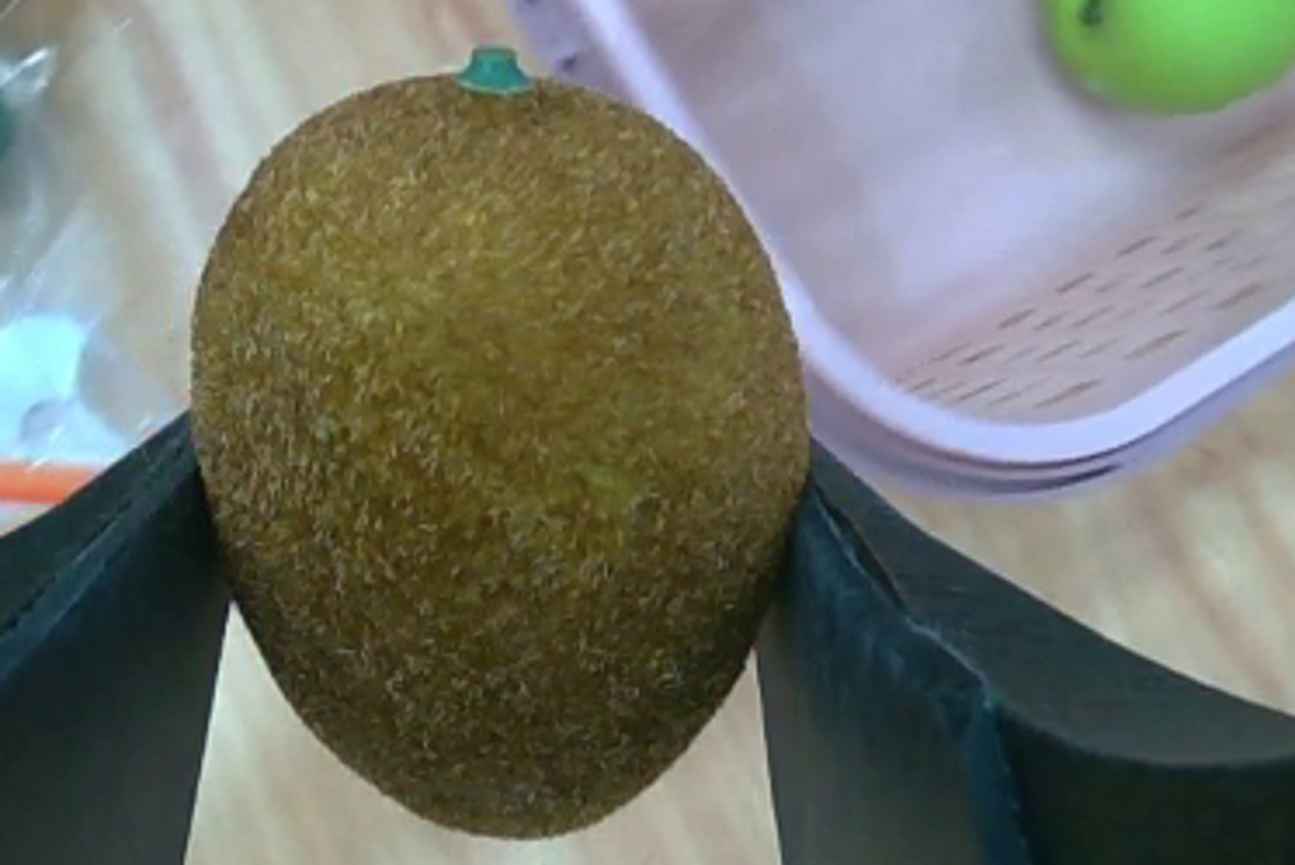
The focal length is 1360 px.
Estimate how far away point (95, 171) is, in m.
0.424
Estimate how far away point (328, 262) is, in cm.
10.8
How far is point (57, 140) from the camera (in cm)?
42.5
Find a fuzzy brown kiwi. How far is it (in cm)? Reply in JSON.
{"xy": [498, 352], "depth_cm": 10.4}
